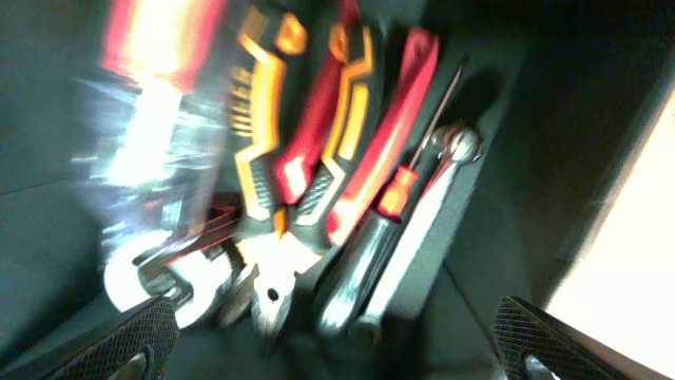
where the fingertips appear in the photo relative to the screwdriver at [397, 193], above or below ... Below
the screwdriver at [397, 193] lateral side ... Right
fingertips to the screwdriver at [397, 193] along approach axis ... 67mm
